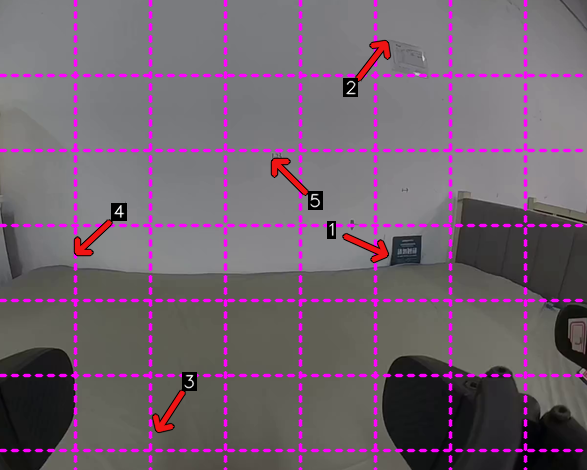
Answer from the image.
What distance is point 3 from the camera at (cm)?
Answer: It's roughly 33.3 centimeters from the lens.
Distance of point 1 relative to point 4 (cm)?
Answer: I get 141.5 centimeters.
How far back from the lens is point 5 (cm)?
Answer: About 107.6 centimeters from the camera.
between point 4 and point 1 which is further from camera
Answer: Point 1 is farther.
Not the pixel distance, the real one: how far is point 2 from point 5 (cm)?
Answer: Straight line: 79.9 centimeters.
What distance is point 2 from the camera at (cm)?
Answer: Depth: 107.5 centimeters.
